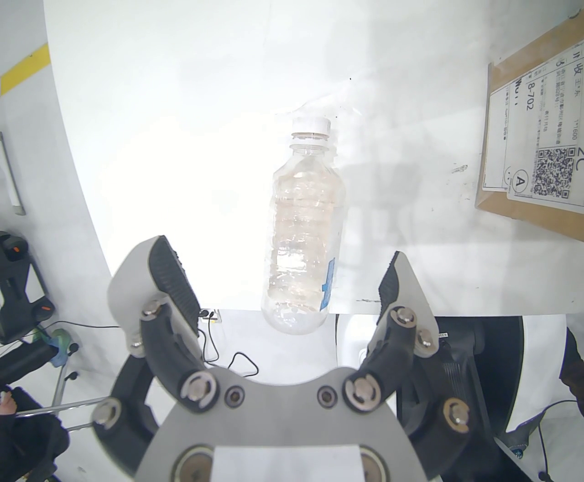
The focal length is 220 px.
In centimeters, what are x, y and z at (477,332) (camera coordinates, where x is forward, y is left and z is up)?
(57.7, -54.1, -25.1)

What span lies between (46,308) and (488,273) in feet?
6.972

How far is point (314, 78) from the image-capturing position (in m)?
0.186

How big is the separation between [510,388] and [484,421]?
0.360 ft

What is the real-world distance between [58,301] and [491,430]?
2.239m

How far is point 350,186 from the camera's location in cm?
20.6

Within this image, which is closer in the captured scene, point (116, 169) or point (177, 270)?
point (177, 270)

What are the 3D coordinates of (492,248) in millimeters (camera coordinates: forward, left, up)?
(193, -195, -5)

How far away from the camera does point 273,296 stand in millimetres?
202

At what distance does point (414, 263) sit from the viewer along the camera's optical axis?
0.700ft

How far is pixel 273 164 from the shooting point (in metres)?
0.215

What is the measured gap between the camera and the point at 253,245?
0.806 ft

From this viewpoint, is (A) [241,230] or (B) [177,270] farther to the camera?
(A) [241,230]

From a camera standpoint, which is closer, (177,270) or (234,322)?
(177,270)

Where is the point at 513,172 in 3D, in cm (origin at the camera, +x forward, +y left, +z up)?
(13.5, -15.4, 4.7)

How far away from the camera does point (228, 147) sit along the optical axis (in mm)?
220

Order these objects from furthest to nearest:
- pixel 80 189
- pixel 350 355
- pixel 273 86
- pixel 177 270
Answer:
pixel 80 189, pixel 350 355, pixel 273 86, pixel 177 270

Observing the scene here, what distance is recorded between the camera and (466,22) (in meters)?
0.148

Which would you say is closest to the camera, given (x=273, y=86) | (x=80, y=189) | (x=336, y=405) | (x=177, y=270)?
(x=336, y=405)

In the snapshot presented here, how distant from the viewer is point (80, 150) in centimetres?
26.0

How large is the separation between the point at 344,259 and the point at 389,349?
15.9 centimetres

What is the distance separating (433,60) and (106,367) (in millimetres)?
2144

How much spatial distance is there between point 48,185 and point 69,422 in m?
2.204
